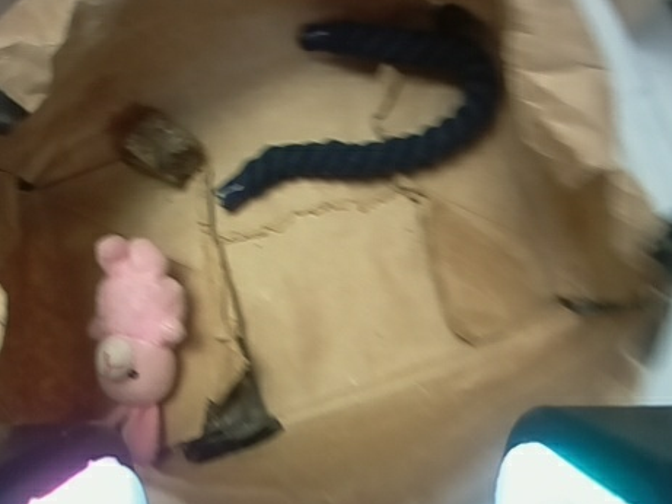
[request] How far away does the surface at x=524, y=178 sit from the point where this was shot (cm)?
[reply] 24.8 centimeters.
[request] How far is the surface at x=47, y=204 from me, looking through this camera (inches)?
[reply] 9.8 inches.
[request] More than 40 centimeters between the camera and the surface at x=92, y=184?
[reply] No.
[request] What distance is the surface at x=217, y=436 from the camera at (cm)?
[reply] 22.2 centimeters.
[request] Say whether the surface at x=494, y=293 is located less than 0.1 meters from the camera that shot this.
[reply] No.
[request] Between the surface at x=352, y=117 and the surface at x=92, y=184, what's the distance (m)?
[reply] 0.144 meters.
